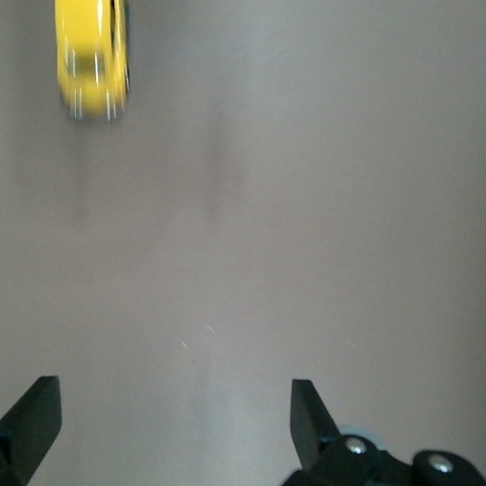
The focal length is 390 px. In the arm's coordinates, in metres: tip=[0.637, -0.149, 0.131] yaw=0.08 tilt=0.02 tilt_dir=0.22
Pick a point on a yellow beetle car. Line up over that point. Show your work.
Yellow beetle car: pixel (91, 59)
Where the gripper would land: (185, 305)
Gap right in the picture ≈ -0.055 m
Gap up in the picture ≈ 0.165 m
Picture right, in the arm's axes = (cos(yaw), sin(yaw)) = (cos(0.08), sin(0.08)) = (0.997, 0.080)
Picture up, in the arm's axes = (-sin(yaw), cos(yaw)) = (-0.080, 0.997)
Move = gap right × picture right + gap up × picture up = -0.055 × (0.997, 0.080) + 0.165 × (-0.080, 0.997) = (-0.068, 0.160) m
Goal = tip + move = (0.637, -0.149) + (-0.068, 0.160) = (0.569, 0.011) m
Length of the move = √((-0.068)² + 0.160²) = 0.174 m
Lined up before the move (within 0.02 m)? 0.174 ≥ 0.02, so no
